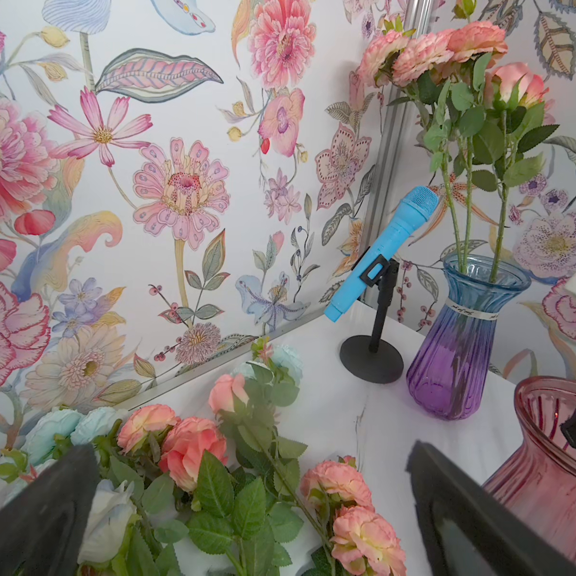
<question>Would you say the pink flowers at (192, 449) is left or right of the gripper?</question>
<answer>Left.</answer>
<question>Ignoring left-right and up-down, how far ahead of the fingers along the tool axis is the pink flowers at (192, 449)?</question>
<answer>16.9 centimetres.</answer>
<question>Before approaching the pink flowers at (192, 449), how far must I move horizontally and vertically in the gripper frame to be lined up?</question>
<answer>Left 6.6 centimetres, down 21.7 centimetres.</answer>
